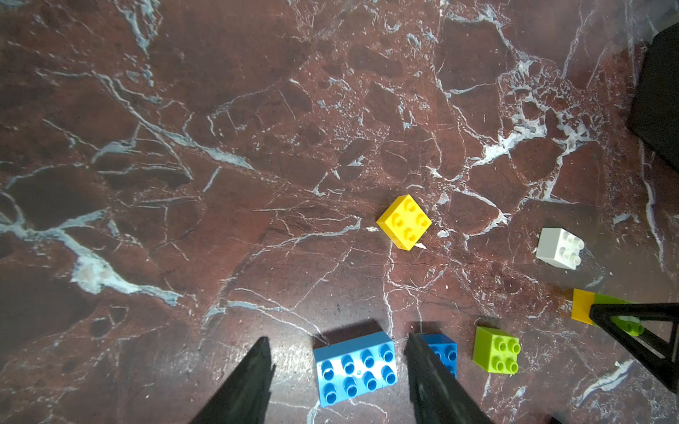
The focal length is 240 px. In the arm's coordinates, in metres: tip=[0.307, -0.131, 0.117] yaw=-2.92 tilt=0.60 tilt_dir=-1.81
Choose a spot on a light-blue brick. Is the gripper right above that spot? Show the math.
Light-blue brick: at (354, 367)
Where the gripper would land: (301, 285)
Gap right in the picture ≈ 0.037 m
Gap up in the picture ≈ -0.054 m
Picture right, in the arm's axes = (cos(yaw), sin(yaw)) = (cos(-2.92), sin(-2.92)) = (-0.976, -0.220)
Picture up, in the arm's axes = (-sin(yaw), cos(yaw)) = (0.220, -0.976)
Move = gap right × picture right + gap up × picture up = 0.037 × (-0.976, -0.220) + (-0.054) × (0.220, -0.976) = (-0.048, 0.045) m
Target = tip + move = (0.307, -0.131) + (-0.048, 0.045) = (0.259, -0.086) m
Distance to move = √((-0.048)² + 0.045²) = 0.066 m
Lined up (within 0.02 m)? 0.066 ≥ 0.02, so no
